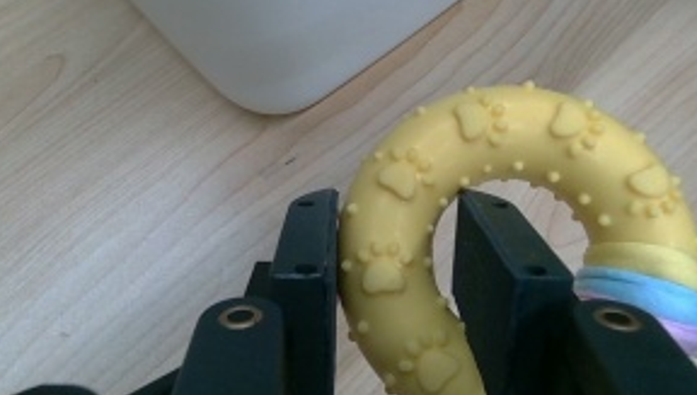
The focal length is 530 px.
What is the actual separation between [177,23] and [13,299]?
13.0 centimetres

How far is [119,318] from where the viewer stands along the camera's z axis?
21.0 centimetres

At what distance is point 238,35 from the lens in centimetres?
18.4

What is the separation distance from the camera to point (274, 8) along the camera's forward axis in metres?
0.172

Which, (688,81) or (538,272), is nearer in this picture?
(538,272)

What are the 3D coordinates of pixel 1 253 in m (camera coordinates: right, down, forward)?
(-0.144, 0.023, 0.216)

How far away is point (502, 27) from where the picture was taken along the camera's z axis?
0.280 metres

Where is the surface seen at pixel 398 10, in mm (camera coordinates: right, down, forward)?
(21, -81, 229)

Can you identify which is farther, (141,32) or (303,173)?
(141,32)

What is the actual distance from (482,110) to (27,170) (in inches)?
8.56

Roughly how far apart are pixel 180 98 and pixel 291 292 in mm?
201

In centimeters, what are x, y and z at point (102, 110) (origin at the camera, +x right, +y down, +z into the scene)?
(-11.4, -4.0, 24.3)

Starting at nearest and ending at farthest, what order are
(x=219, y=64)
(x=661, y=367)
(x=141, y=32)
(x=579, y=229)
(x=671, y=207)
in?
1. (x=661, y=367)
2. (x=671, y=207)
3. (x=219, y=64)
4. (x=579, y=229)
5. (x=141, y=32)

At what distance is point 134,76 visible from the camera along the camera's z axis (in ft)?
0.824

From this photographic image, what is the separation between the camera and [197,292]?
21.6 centimetres

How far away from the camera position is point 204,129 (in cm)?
24.4

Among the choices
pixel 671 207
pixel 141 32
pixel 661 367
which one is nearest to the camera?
pixel 661 367

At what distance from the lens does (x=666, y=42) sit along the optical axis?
11.22 inches

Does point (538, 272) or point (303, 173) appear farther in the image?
point (303, 173)

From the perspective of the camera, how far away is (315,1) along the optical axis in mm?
180

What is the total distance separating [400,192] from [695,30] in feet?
0.956

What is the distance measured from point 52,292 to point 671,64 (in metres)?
0.320

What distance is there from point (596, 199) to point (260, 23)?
0.130m
